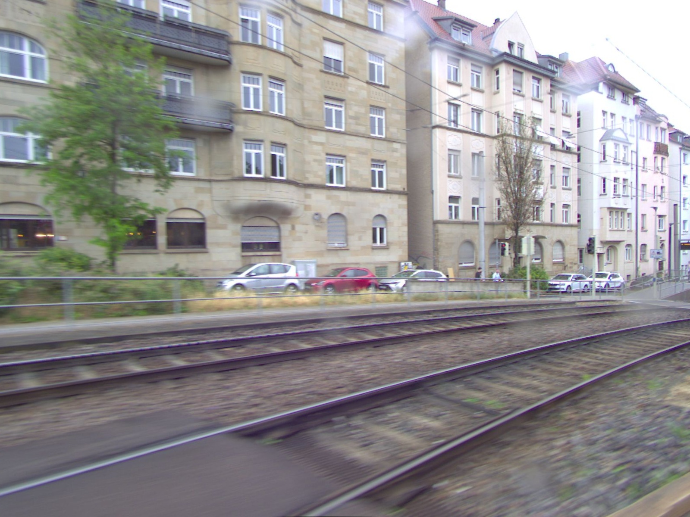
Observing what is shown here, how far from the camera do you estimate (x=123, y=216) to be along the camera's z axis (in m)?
16.1

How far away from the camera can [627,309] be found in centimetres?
1788

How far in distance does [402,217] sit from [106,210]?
19.0 m

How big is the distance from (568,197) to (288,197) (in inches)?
1192

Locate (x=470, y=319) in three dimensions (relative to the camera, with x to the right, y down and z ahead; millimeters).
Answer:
(3977, 1859, 13666)

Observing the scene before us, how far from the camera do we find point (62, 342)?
6731mm

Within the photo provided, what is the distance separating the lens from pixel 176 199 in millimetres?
20756

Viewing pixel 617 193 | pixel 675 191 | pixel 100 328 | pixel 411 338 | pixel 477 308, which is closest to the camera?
pixel 100 328

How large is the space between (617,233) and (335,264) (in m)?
35.3

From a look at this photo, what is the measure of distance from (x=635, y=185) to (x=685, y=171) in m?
14.7

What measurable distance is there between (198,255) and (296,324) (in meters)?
13.2

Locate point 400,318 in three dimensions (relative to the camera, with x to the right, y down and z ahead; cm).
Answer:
(162, 168, 1251)

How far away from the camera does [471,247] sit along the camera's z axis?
33.7 meters

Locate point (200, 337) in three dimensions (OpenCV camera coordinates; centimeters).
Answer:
(-285, 150, 824)

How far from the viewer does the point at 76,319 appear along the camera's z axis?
923 centimetres

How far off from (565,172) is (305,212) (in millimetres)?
29001

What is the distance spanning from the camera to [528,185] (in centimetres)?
2914

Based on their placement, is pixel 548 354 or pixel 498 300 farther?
pixel 498 300

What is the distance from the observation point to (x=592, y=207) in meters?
44.0

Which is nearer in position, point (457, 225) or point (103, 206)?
point (103, 206)

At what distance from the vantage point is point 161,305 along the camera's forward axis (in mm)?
10581

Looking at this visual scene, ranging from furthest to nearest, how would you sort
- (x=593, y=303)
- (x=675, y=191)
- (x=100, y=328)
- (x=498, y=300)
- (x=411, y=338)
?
1. (x=675, y=191)
2. (x=593, y=303)
3. (x=498, y=300)
4. (x=411, y=338)
5. (x=100, y=328)

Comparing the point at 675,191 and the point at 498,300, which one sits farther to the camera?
the point at 675,191
